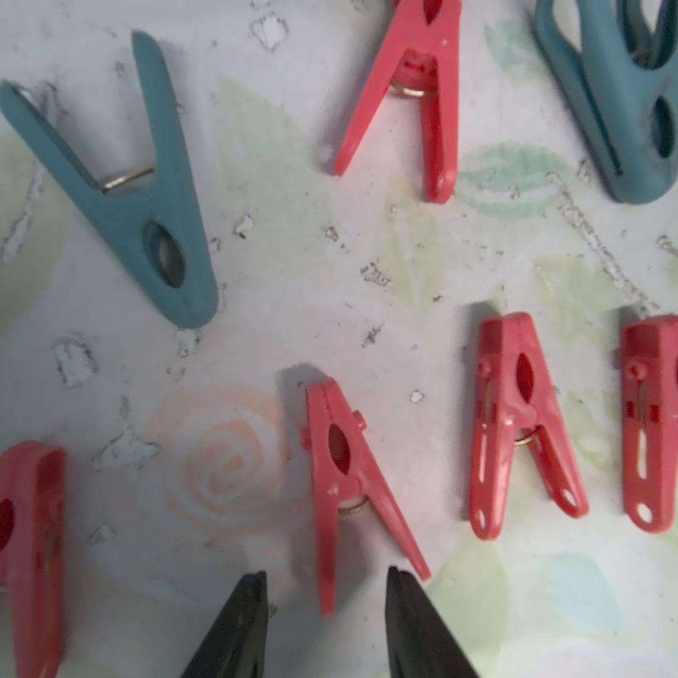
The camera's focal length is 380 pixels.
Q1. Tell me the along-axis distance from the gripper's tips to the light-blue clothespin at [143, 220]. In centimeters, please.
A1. Roughly 2.1 cm

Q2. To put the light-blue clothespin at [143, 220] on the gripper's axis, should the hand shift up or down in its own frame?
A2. Up

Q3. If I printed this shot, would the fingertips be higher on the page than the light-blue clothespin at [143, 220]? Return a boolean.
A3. False

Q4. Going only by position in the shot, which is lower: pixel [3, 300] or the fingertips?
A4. The fingertips

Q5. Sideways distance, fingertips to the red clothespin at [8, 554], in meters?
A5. Left: 0.069 m

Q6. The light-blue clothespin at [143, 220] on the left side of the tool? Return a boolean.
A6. True

